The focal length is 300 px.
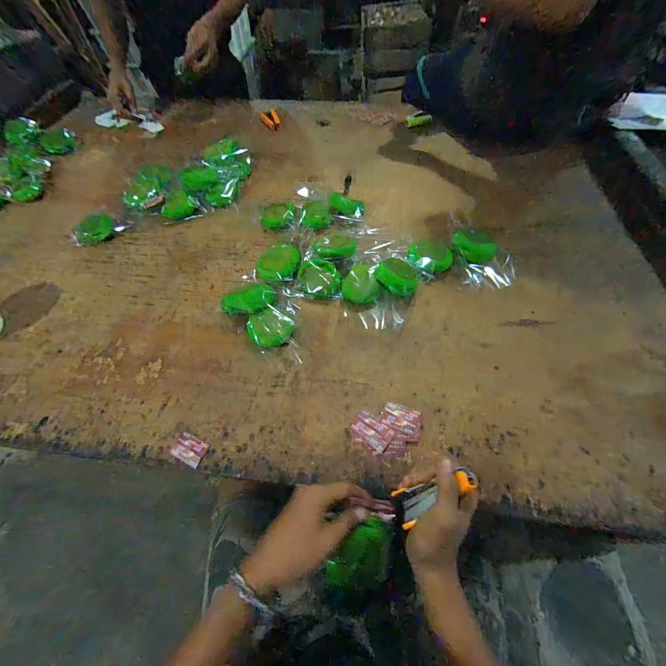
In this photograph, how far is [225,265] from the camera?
63.2 centimetres

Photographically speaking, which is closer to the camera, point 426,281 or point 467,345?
point 467,345

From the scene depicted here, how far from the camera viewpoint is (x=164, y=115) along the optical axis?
1.018 metres

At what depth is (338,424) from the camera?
1.456ft

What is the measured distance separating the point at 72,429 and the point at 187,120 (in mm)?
1022

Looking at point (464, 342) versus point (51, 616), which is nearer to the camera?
point (51, 616)

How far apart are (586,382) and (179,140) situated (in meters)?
1.263

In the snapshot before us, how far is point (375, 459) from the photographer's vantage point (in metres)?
0.413

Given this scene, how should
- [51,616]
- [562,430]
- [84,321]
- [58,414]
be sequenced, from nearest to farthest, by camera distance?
[51,616]
[562,430]
[58,414]
[84,321]

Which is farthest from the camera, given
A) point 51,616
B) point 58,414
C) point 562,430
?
point 58,414

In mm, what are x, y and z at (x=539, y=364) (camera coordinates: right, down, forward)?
(325, 49, 474)

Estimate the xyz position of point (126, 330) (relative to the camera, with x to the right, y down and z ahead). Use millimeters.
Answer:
(-380, -4, 553)

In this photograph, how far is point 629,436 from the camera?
1.331 feet

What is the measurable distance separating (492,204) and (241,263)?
577mm

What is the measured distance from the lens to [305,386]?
1.568 feet

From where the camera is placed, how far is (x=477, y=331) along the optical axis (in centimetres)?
51.4

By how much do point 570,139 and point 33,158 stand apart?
55.40 inches

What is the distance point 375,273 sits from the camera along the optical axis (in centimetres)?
56.5

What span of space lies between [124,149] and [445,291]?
1.105 meters

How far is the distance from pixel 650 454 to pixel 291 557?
471 millimetres

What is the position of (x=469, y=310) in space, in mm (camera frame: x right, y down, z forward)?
(244, -40, 538)

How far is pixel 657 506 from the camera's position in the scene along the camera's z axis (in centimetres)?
36.7
